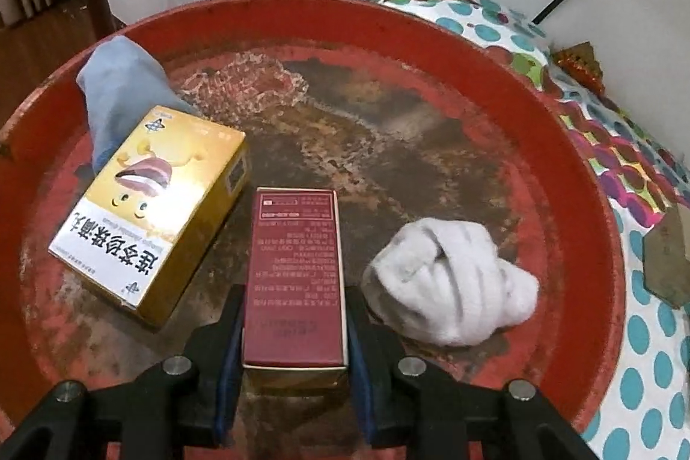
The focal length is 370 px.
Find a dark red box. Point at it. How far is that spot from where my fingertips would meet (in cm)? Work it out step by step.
Where the fingertips would meet: at (295, 298), depth ≈ 12.9 cm
Dark red box: at (294, 331), depth ≈ 9.7 cm
Ahead = object depth - fingertip depth = 9.7 - 12.9 = -3.2 cm
Right of the fingertips ≈ -0.1 cm
Down from the fingertips ≈ 0.1 cm
Total distance = √(ahead² + right² + down²) = √((-3.2)² + (-0.1)² + 0.1²) = 3.2 cm
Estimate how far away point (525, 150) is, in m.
0.201
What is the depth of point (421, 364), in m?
0.076
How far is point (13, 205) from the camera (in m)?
0.155
